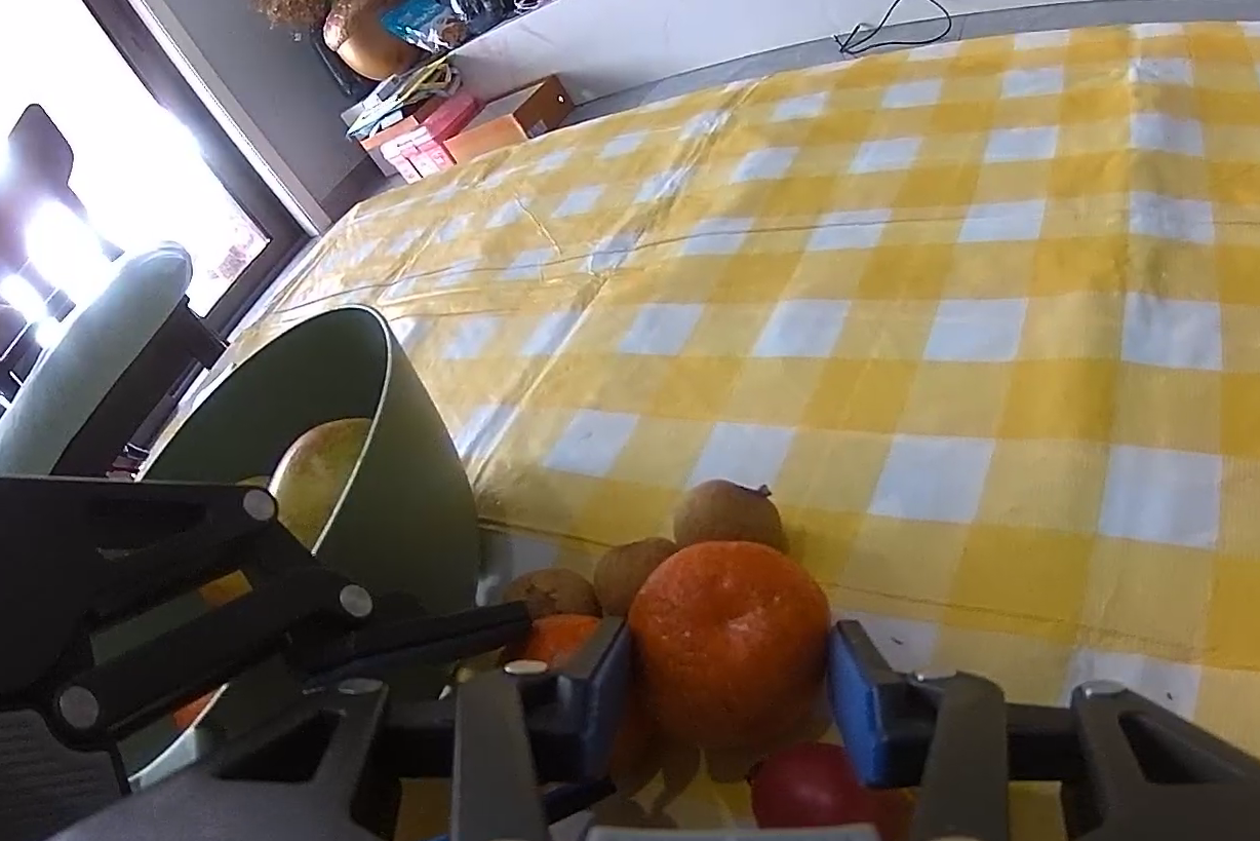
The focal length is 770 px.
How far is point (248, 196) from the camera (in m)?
2.311
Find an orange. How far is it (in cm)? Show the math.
Pixel: (730, 623)
Opposite edges: (729, 541), (729, 748)
Span in the image = 748 - 541 = 207 px
Actual span ~ 4.0 cm
Depth = focal length * actual span / span in the image = 770 * 4.0 / 207 = 14.9 cm
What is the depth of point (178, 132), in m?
2.050
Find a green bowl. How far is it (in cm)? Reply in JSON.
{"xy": [398, 531], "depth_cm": 19.0}
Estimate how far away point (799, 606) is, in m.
0.141
